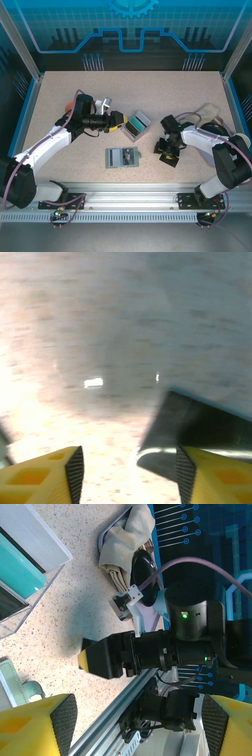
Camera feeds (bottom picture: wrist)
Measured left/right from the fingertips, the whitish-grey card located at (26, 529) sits 11 centimetres left.
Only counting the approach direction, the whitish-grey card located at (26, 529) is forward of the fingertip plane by 16 centimetres.
